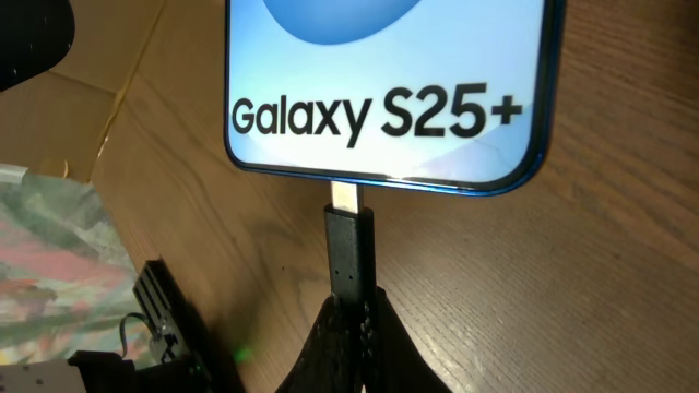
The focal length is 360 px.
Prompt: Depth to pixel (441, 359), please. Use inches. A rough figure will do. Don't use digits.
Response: Twelve inches

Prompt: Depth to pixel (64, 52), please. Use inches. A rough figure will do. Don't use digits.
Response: Seven inches

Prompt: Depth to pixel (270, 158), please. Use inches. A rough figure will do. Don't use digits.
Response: Three inches

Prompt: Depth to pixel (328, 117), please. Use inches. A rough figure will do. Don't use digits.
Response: Three inches

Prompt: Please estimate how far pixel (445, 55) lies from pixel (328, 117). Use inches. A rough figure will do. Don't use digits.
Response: One inch

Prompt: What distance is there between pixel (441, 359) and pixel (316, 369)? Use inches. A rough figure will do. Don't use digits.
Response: Eleven inches

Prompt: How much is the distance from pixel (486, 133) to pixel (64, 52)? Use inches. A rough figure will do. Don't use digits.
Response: Eight inches

